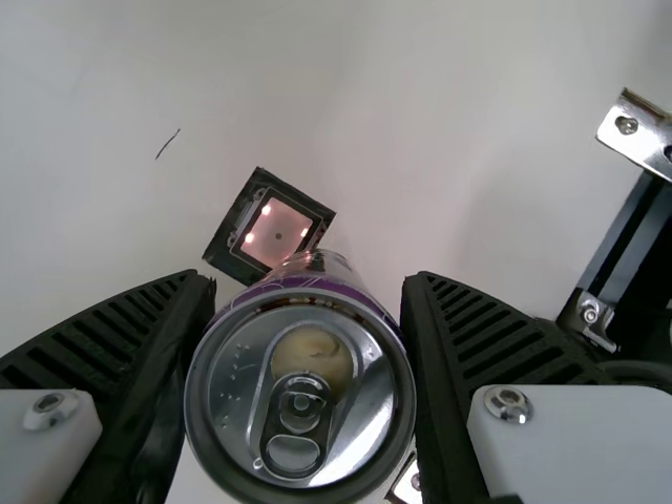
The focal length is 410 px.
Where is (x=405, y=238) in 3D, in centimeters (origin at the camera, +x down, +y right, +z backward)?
(-0.4, 4.5, -26.7)

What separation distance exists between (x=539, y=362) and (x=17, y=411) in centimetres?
9.4

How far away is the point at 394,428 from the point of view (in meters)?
0.102

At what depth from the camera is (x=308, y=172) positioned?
0.864 feet

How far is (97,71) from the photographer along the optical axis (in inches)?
10.10

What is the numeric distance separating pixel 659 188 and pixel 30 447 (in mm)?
348

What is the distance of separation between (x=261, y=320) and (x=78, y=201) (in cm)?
22.2

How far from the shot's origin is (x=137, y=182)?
260 millimetres

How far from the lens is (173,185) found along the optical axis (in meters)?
0.261

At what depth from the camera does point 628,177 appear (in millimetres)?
270

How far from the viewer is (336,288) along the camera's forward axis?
0.102 meters

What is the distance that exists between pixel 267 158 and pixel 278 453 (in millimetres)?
199

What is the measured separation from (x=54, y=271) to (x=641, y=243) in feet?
1.283

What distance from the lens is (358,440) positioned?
0.332 feet

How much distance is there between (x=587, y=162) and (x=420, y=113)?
0.380 feet

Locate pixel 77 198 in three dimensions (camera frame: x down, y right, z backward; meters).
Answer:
(-0.030, -0.166, -0.260)

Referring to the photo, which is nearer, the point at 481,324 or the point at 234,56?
the point at 481,324

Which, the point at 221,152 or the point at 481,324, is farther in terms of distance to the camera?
the point at 221,152

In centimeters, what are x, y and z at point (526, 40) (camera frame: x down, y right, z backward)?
(-13.4, 12.4, -26.4)

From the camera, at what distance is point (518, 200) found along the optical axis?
0.268 metres

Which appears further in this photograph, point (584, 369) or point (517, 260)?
point (517, 260)
